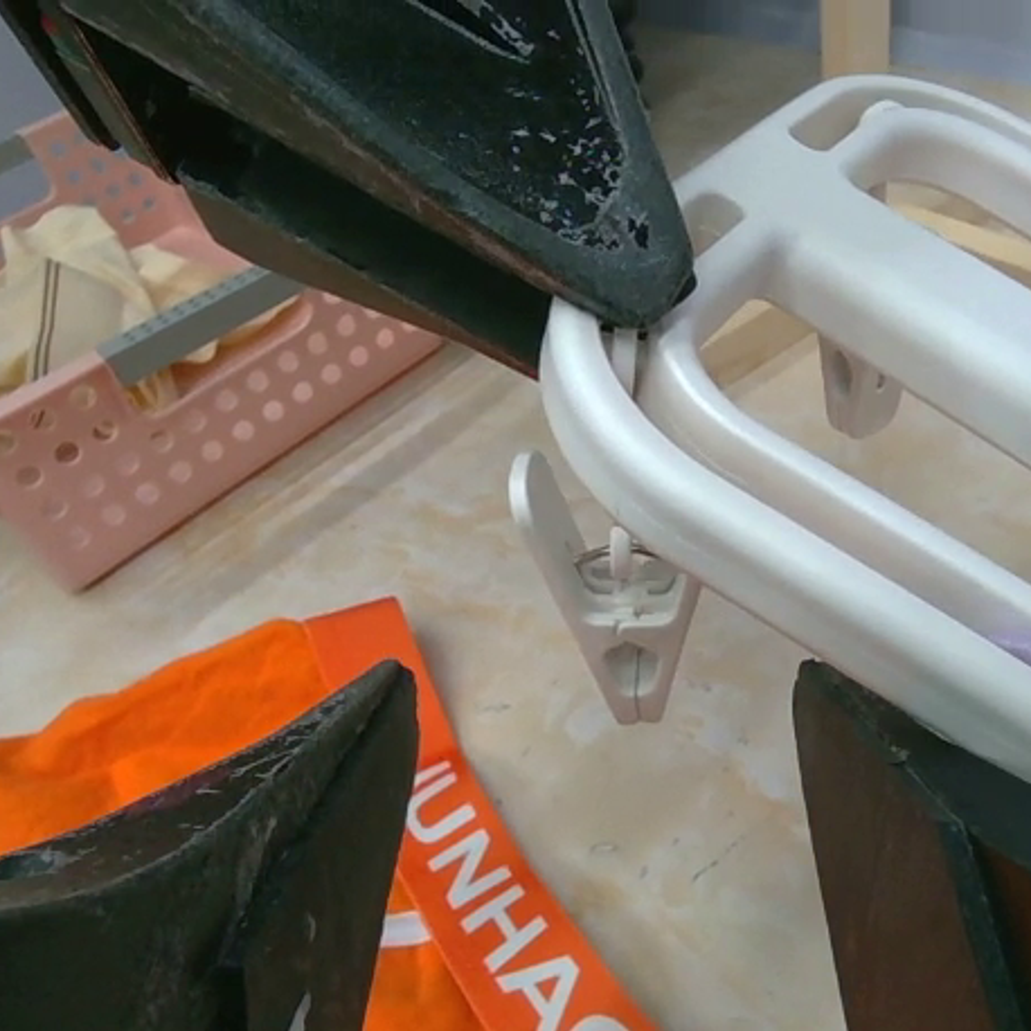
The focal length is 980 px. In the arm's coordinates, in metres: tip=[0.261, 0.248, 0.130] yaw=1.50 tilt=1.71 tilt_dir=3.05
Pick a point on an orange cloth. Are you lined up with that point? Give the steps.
Orange cloth: pixel (500, 1002)
Going straight down, the gripper lands at: (611, 681)
Offset right in the picture ≈ -0.044 m
Offset up in the picture ≈ 0.000 m
Picture right, in the arm's axes = (cos(yaw), sin(yaw)) = (cos(1.50), sin(1.50)) = (0.071, 0.997)
Picture up, in the arm's axes = (-sin(yaw), cos(yaw)) = (-0.997, 0.071)
Move = offset right × picture right + offset up × picture up = -0.044 × (0.071, 0.997) + 0.000 × (-0.997, 0.071) = (-0.003, -0.044) m
Goal = tip + move = (0.261, 0.248) + (-0.003, -0.044) = (0.258, 0.204) m
Distance to move = √((-0.003)² + (-0.044)²) = 0.044 m
Lined up (within 0.02 m)? 0.044 ≥ 0.02, so no
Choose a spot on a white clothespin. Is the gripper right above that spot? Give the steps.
White clothespin: pixel (640, 613)
Going straight down, the gripper lands at: (611, 681)
Offset right in the picture ≈ 0.005 m
Offset up in the picture ≈ 0.012 m
Picture right, in the arm's axes = (cos(yaw), sin(yaw)) = (cos(1.50), sin(1.50)) = (0.071, 0.997)
Picture up, in the arm's axes = (-sin(yaw), cos(yaw)) = (-0.997, 0.071)
Move = offset right × picture right + offset up × picture up = 0.005 × (0.071, 0.997) + 0.012 × (-0.997, 0.071) = (-0.012, 0.006) m
Goal = tip + move = (0.261, 0.248) + (-0.012, 0.006) = (0.249, 0.254) m
Distance to move = √((-0.012)² + 0.006²) = 0.013 m
Lined up (within 0.02 m)? 0.013 < 0.02, so yes
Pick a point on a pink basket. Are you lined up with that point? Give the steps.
Pink basket: pixel (91, 471)
Going straight down, the gripper lands at: (611, 681)
Offset right in the picture ≈ -0.207 m
Offset up in the picture ≈ 0.184 m
Picture right, in the arm's axes = (cos(yaw), sin(yaw)) = (cos(1.50), sin(1.50)) = (0.071, 0.997)
Picture up, in the arm's axes = (-sin(yaw), cos(yaw)) = (-0.997, 0.071)
Move = offset right × picture right + offset up × picture up = -0.207 × (0.071, 0.997) + 0.184 × (-0.997, 0.071) = (-0.198, -0.193) m
Goal = tip + move = (0.261, 0.248) + (-0.198, -0.193) = (0.063, 0.055) m
Distance to move = √((-0.198)² + (-0.193)²) = 0.277 m
Lined up (within 0.02 m)? 0.277 ≥ 0.02, so no
